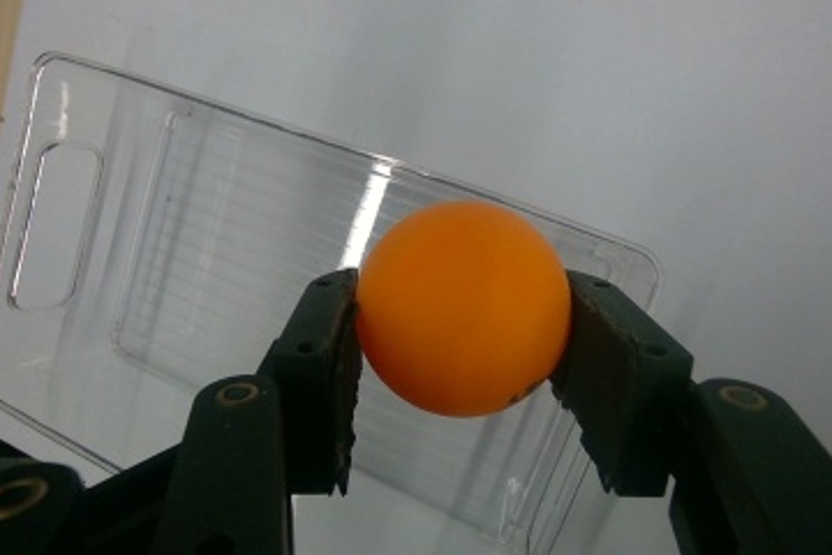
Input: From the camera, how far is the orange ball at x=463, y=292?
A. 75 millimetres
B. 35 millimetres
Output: A
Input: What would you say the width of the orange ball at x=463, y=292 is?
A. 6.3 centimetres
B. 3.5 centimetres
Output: B
